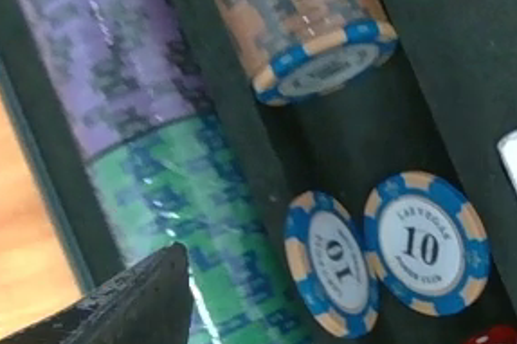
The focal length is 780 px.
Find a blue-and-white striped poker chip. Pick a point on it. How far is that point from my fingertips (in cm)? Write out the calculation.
Where the fingertips would meet: pixel (368, 268), depth ≈ 14.9 cm
Blue-and-white striped poker chip: pixel (321, 245), depth ≈ 20.1 cm
Forward = object depth - fingertip depth = 20.1 - 14.9 = 5.2 cm
Right of the fingertips ≈ -1.3 cm
Down from the fingertips ≈ 0.0 cm
Straight-line distance = sqrt(forward^2 + right^2 + down^2) = sqrt(5.2^2 + (-1.3)^2 + 0.0^2) = 5.4 cm
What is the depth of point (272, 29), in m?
0.185
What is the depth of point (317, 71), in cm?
20.0
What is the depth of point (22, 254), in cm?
27.5
